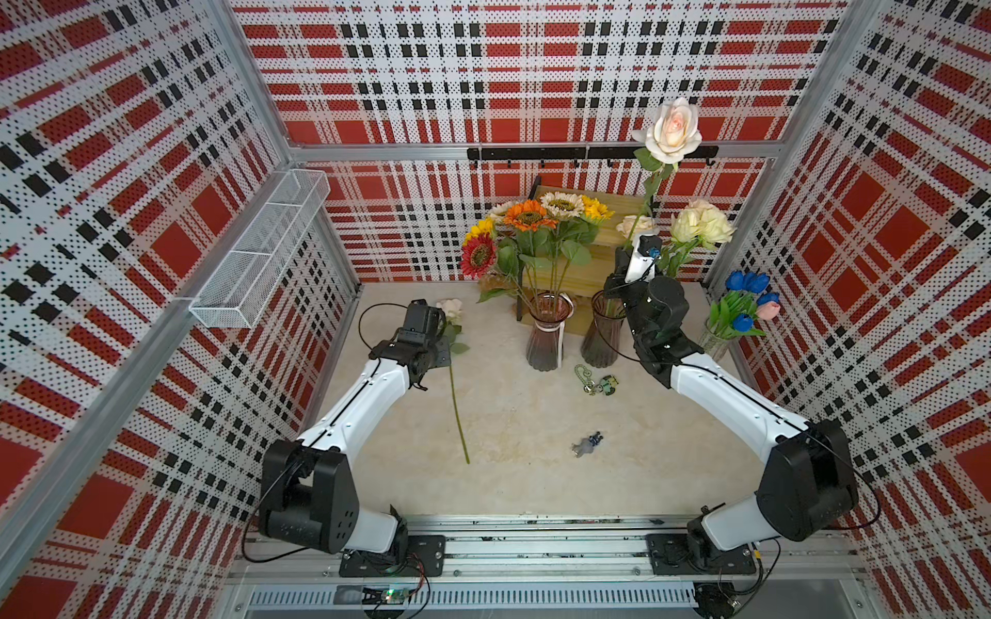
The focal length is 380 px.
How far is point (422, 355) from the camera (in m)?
0.63
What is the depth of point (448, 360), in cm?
79.6
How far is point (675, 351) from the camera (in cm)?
60.9
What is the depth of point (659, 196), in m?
1.05
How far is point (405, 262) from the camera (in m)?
1.25
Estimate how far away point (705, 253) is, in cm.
119.8
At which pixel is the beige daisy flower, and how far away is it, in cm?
(566, 208), 75.0 cm
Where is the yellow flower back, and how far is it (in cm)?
(486, 224), 75.4 cm
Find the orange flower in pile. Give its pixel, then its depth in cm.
(527, 217), 75.2 cm
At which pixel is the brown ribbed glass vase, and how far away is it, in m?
(598, 349), 0.985 m
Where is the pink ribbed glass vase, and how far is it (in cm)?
(550, 311), 94.2 cm
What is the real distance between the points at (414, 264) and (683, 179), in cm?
84.3
